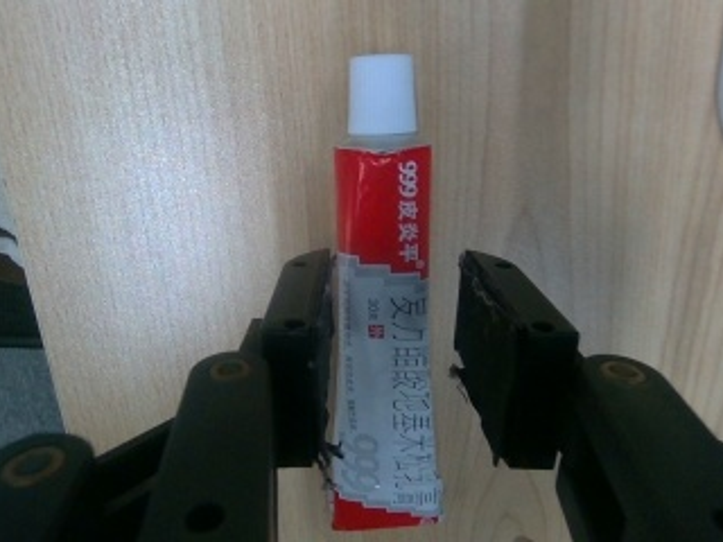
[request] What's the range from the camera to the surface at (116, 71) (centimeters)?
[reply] 10.9 centimeters
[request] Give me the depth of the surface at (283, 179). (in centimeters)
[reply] 12.0 centimeters
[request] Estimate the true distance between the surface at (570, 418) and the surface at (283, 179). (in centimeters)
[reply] 8.2 centimeters
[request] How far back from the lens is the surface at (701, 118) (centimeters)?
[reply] 12.8 centimeters
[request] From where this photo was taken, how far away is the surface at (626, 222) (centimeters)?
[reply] 13.4 centimeters
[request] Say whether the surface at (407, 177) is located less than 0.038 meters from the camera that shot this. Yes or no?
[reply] no
